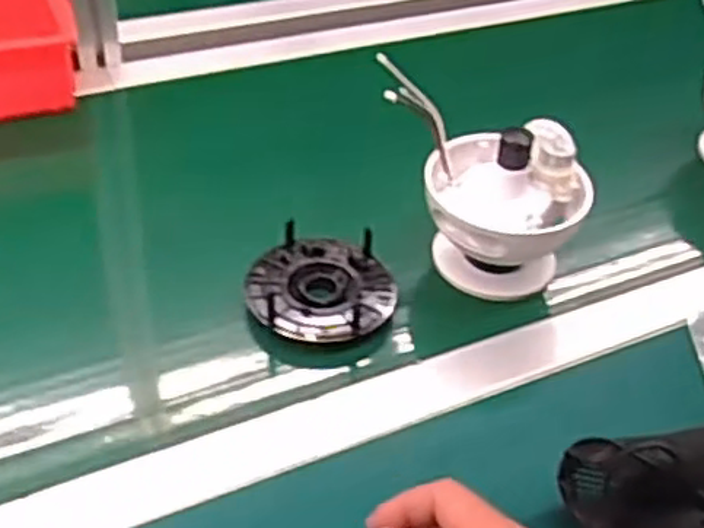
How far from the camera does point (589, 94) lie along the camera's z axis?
0.814 m

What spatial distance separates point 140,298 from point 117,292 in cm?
3.8

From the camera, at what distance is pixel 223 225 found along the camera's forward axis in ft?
3.559

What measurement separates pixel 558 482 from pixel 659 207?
1.276 feet

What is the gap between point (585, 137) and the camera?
0.823 metres

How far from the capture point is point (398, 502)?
1.443ft

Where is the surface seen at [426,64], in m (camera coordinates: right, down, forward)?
(0.077, -0.207, 0.928)

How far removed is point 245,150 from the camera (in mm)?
1050

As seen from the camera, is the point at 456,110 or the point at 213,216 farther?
the point at 213,216

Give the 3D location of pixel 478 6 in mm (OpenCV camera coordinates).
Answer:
(128, -261, 900)

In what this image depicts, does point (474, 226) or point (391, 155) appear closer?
point (474, 226)

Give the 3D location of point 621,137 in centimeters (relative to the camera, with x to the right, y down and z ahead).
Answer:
(24.2, -11.3, 79.2)

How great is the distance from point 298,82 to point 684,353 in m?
0.571

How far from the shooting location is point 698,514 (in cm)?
44.1

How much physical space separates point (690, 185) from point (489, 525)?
471mm

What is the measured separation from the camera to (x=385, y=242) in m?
1.051

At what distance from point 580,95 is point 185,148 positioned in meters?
0.462

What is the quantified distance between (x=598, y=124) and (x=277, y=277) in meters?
0.362

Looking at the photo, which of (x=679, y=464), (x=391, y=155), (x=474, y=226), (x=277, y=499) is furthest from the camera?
(x=391, y=155)

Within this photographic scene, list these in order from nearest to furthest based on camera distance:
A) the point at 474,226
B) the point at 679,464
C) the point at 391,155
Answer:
the point at 679,464 < the point at 474,226 < the point at 391,155

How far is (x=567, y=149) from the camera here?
1.997 ft

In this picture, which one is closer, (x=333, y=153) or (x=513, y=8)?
(x=513, y=8)

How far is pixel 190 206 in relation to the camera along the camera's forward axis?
3.525 feet
